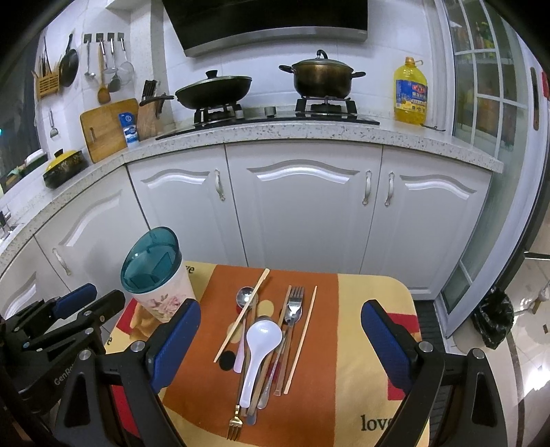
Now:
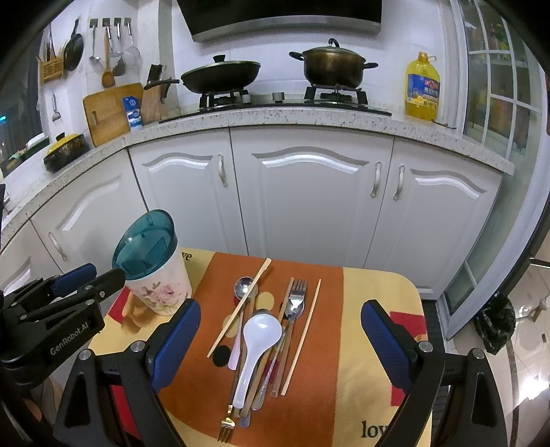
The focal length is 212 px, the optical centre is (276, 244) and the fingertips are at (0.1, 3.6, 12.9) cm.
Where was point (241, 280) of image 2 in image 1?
[242, 290]
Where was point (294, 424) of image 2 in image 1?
[298, 419]
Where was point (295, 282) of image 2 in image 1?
[292, 290]
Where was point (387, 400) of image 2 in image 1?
[385, 394]
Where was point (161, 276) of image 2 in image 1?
[168, 289]
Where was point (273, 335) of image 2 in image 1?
[274, 338]
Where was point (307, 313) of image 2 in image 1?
[305, 317]
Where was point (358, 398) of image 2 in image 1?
[357, 392]
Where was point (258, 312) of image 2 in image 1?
[259, 318]
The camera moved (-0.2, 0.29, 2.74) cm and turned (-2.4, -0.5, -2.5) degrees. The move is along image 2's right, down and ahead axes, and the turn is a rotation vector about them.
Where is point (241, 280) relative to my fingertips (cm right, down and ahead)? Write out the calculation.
Match in image 1: (242, 290)
Lens distortion: small
With the camera's turn undone = (242, 290) rotated by (2.4, 0.5, 2.5) degrees = (242, 279)
Shift in x = 242 - 241 = 1 px, too small to triangulate
Depth by eye ≈ 35.6 cm
Right of the camera ≈ -6.1 cm
Down from the camera ≈ 6.2 cm
Offset = (right, down, depth) - fingertips = (-6.1, 6.2, 35.6) - (0.1, 3.6, 12.9) = (-6.2, 2.6, 22.7) cm
Would the fingertips close on that exact spot? no
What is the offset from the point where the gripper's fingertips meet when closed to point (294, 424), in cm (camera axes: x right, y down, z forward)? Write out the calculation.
Match in image 1: (298, 419)
Lens distortion: too large to triangulate
Depth by eye ≈ 19.2 cm
Right of the camera ≈ 2.2 cm
Down from the camera ≈ 22.5 cm
Offset = (right, down, depth) - fingertips = (2.2, 22.5, 19.2) - (0.1, 3.6, 12.9) = (2.1, 18.9, 6.3) cm
Would the fingertips close on that exact spot? no
